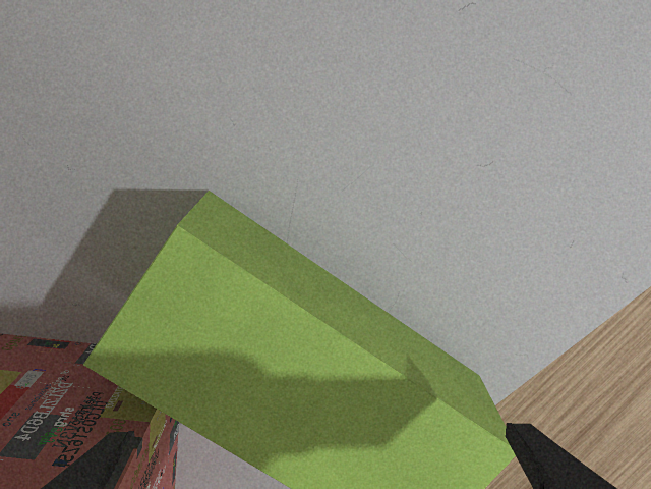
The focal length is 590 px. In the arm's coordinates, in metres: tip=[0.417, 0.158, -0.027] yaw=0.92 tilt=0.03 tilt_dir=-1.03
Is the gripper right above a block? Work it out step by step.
Block: pixel (296, 367)
Where the gripper would land: (321, 376)
Offset right in the image: about -0.009 m
Offset up in the image: about 0.003 m
Image right, in the arm's axes = (cos(yaw), sin(yaw)) = (cos(0.92), sin(0.92)) = (0.606, 0.796)
Image up, in the arm's axes = (-sin(yaw), cos(yaw)) = (-0.796, 0.606)
Move = offset right * image right + offset up * image up = -0.009 * (0.606, 0.796) + 0.003 * (-0.796, 0.606) = (-0.008, -0.005) m
New position = tip + move = (0.417, 0.158) + (-0.008, -0.005) = (0.409, 0.153) m
Distance to move = sqrt((-0.008)^2 + (-0.005)^2) = 0.009 m
Lined up (within 0.02 m)? 0.009 < 0.02, so yes
